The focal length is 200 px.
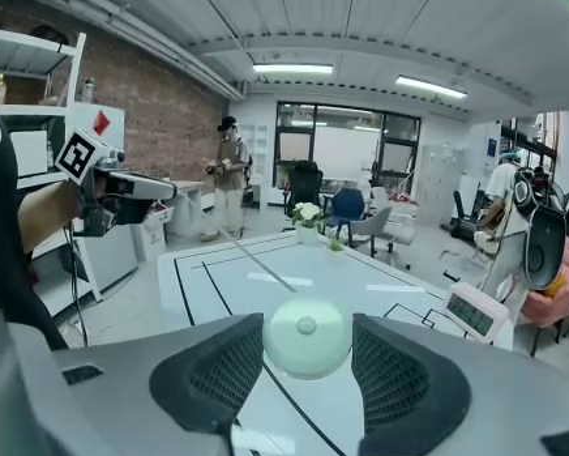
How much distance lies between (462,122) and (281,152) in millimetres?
4550

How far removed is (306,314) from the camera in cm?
11.4

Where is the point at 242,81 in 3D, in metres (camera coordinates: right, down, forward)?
(-1.014, -3.236, 3.768)

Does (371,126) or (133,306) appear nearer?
(133,306)

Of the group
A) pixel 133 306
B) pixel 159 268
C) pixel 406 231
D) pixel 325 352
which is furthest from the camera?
pixel 406 231

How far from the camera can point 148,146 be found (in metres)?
2.344

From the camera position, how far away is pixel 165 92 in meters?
2.354

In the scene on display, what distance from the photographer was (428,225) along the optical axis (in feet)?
12.427

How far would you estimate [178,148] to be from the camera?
295.0 centimetres

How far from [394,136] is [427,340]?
5.102 meters

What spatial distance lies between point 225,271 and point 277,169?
14.178 ft

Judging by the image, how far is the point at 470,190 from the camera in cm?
329.4

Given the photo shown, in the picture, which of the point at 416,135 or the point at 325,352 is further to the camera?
the point at 416,135

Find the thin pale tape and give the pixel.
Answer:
(256, 260)

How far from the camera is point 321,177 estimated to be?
287.2 centimetres

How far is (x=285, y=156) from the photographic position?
449.0cm

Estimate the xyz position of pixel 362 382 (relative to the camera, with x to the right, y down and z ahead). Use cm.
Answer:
(4.1, 8.7, 8.9)

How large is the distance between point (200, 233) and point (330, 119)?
11.869ft
